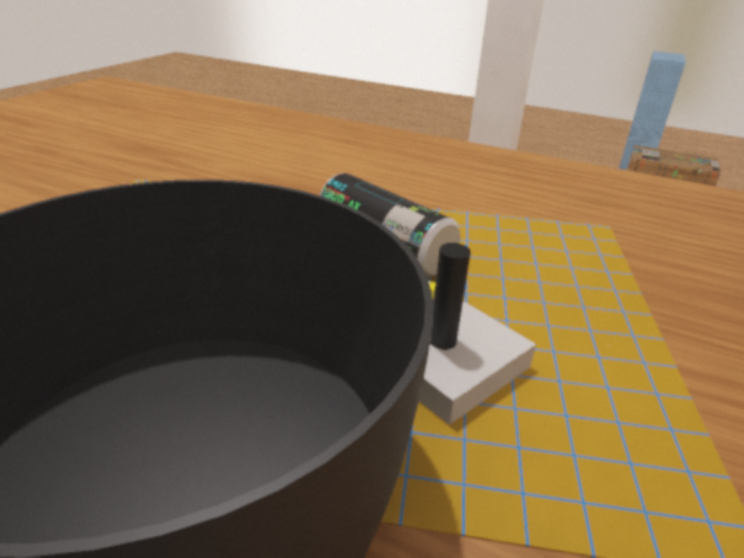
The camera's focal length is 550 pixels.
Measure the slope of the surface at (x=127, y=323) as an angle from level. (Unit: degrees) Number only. 80
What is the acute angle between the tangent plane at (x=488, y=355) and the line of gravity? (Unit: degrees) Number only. 90
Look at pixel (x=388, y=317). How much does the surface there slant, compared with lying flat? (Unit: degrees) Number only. 85
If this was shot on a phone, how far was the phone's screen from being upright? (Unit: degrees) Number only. 32
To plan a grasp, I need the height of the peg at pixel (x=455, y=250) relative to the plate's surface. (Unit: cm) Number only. 6.9
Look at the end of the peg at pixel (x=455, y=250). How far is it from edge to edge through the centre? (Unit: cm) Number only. 1.9
